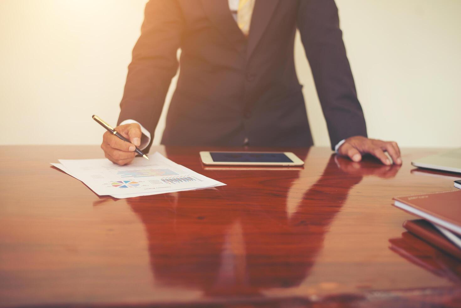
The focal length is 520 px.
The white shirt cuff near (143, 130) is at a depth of 103cm.
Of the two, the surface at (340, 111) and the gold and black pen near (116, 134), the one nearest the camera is the gold and black pen near (116, 134).
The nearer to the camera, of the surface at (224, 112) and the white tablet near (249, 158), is the white tablet near (249, 158).
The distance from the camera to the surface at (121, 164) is 89cm.
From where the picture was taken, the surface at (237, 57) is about 124cm away.
